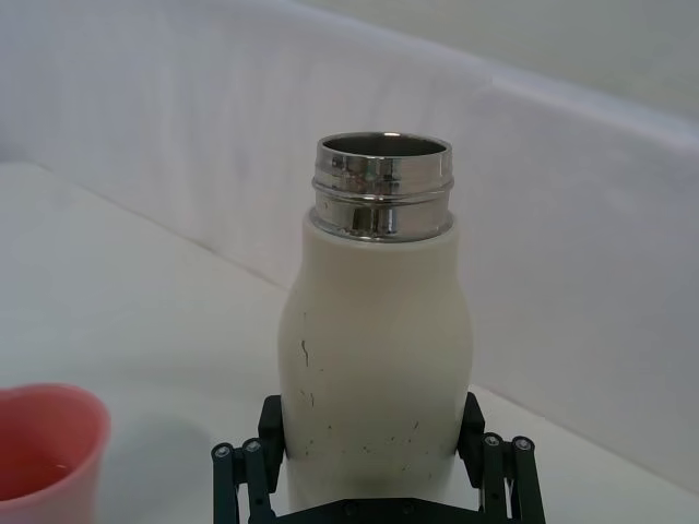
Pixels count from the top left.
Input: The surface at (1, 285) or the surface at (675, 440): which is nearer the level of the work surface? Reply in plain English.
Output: Of the surface at (1, 285) and the surface at (675, 440), the surface at (1, 285) is lower.
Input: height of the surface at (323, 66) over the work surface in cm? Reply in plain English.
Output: Measured up from the work surface, the surface at (323, 66) is at 25.3 cm.
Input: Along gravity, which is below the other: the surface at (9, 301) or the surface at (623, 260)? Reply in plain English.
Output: The one that's lower is the surface at (9, 301).
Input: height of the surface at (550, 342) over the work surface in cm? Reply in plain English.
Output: Measured up from the work surface, the surface at (550, 342) is at 8.4 cm.
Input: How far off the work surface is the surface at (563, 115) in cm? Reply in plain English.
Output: Measured up from the work surface, the surface at (563, 115) is at 27.4 cm.
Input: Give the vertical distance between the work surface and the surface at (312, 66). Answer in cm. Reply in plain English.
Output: Relative to the work surface, the height of the surface at (312, 66) is 25.0 cm.
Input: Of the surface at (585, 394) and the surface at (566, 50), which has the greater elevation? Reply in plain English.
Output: The one that's higher is the surface at (566, 50).
